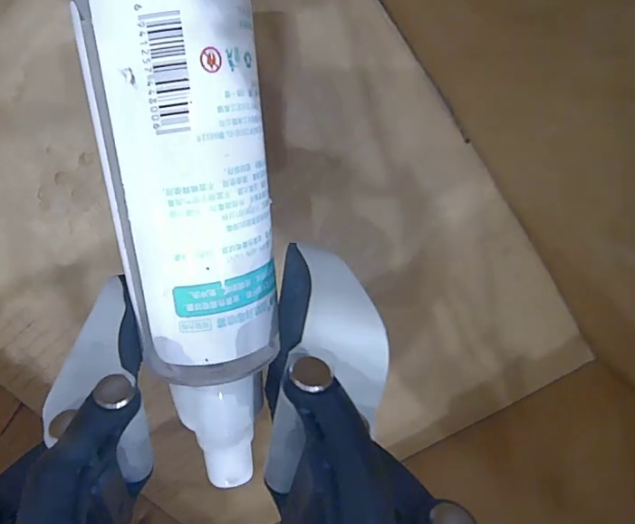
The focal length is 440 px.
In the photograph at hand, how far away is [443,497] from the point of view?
0.196 metres

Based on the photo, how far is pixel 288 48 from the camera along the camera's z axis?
14.0cm

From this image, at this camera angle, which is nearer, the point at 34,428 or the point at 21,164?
the point at 21,164

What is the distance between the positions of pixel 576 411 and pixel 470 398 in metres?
0.039

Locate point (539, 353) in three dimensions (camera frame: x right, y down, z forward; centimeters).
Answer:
(9.2, 3.9, 20.2)

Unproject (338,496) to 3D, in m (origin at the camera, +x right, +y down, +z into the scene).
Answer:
(0.003, 0.037, 0.070)

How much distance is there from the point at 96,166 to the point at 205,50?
86 mm

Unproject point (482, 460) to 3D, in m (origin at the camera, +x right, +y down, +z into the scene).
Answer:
(0.069, 0.085, 0.200)

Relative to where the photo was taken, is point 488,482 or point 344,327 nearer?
point 344,327

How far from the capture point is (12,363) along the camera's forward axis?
177 millimetres

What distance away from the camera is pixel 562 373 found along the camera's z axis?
0.682ft

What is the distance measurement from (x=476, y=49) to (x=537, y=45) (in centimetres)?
2.3

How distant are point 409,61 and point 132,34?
0.315 feet

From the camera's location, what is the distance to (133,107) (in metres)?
0.081

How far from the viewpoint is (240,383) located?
10.5cm

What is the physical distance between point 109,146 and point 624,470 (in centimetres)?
19.6

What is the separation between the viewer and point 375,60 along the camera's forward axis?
0.145 metres

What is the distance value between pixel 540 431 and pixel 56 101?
22.6 cm

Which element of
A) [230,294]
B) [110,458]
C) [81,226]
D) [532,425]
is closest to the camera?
[110,458]

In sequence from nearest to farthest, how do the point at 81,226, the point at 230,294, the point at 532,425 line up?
the point at 230,294
the point at 81,226
the point at 532,425

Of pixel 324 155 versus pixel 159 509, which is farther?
pixel 159 509

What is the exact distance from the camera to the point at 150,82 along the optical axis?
8.0 centimetres

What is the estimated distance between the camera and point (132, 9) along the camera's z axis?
0.076m
